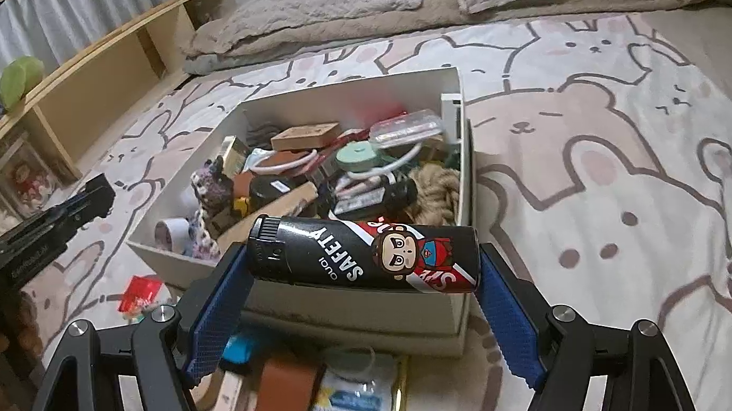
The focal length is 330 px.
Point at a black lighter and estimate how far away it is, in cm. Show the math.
Pixel: (379, 255)
Edges: (361, 287), (365, 221)
Size in the image = √((365 - 361)² + (287 - 221)²) = 66 px
Real size ≈ 2.1 cm
Distance from the camera = focal length · real size / size in the image = 330 · 2.1 / 66 = 10.5 cm
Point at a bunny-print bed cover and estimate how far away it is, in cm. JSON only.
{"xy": [612, 198], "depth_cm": 26.4}
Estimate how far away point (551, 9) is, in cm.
65.0
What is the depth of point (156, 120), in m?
0.82
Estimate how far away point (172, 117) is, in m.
0.80
